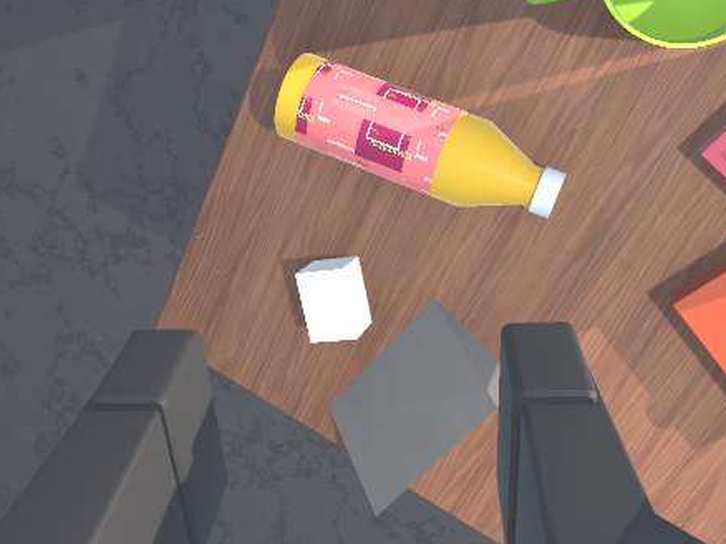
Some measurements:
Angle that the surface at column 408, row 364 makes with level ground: 38 deg
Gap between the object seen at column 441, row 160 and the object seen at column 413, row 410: 8.4 cm
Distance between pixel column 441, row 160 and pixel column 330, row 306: 14.2 cm
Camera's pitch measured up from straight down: 26 deg
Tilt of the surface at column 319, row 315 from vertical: 90 deg
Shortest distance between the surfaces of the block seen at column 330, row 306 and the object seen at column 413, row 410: 2.1 cm
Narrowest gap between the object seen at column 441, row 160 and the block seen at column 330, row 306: 7.2 cm
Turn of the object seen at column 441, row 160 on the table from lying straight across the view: 17 deg
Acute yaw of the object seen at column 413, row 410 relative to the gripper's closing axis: 48 deg
